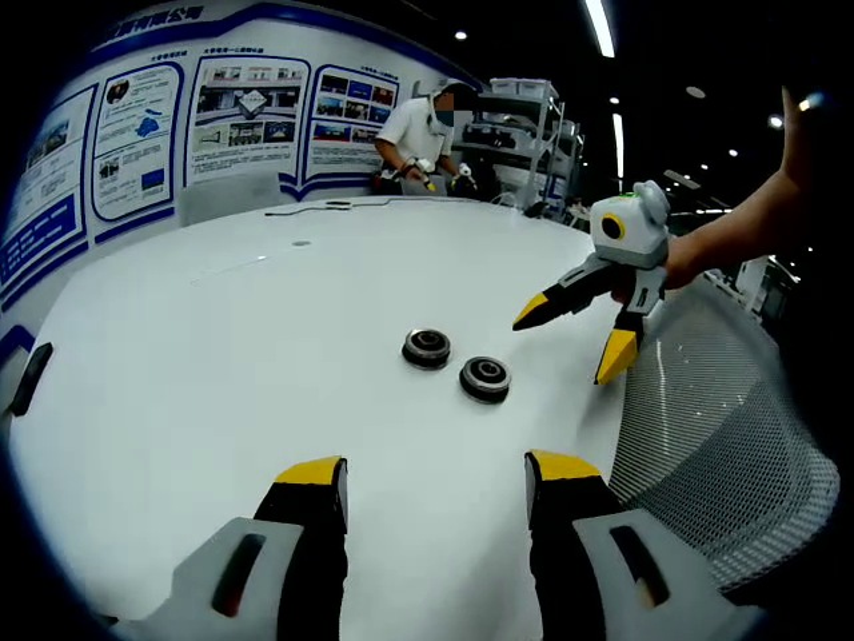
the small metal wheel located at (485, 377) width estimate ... 4.1 centimeters.
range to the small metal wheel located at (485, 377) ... 22.3 centimeters.
